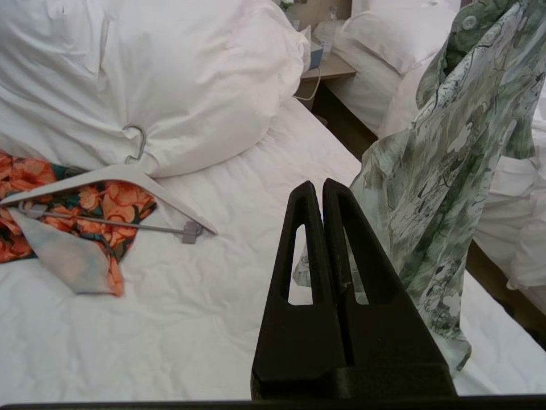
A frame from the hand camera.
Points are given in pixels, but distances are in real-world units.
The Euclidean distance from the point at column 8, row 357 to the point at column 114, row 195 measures 14.2 in.
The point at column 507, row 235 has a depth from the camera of 47.0 in.
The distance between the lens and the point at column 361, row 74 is 66.3 in.
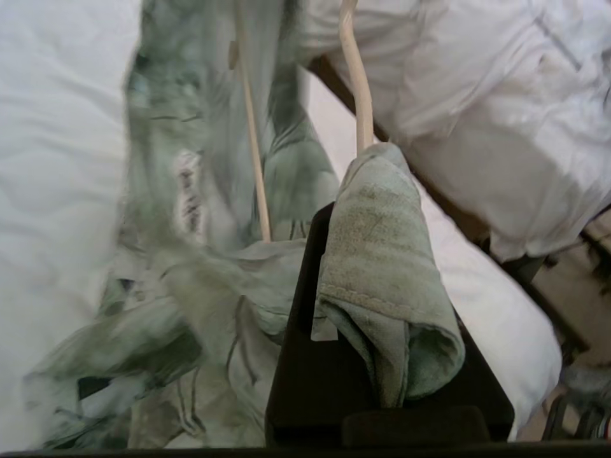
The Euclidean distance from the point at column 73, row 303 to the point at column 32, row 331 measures 1.3 in.
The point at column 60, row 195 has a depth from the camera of 14.6 in.
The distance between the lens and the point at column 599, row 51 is 40.8 in.
